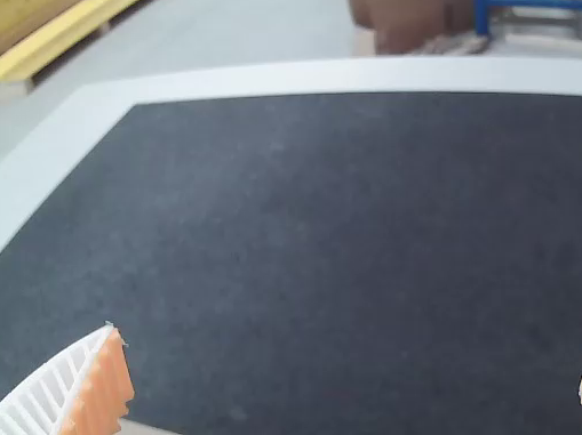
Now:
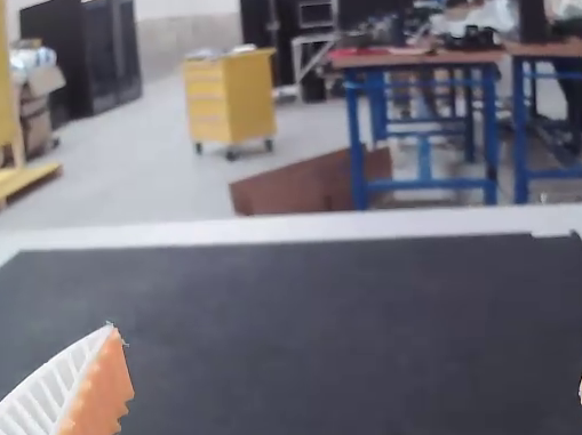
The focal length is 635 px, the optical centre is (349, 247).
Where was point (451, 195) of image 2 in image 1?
[570, 15]
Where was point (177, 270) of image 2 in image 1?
[310, 122]
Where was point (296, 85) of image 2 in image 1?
out of view
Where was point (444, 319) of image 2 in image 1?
out of view
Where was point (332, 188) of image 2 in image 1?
[452, 0]
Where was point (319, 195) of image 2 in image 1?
[440, 6]
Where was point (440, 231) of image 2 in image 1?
[579, 88]
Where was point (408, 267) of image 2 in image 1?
[550, 131]
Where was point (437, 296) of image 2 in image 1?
[580, 170]
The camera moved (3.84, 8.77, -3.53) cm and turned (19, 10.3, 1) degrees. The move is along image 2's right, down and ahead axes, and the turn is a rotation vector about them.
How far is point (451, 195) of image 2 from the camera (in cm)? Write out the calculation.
In image 1: (570, 15)
Lens distortion: too large to triangulate
Depth ≈ 366.0 cm
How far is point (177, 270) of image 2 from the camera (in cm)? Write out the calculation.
In image 1: (310, 122)
Lens distortion: too large to triangulate
Depth ≈ 92.4 cm
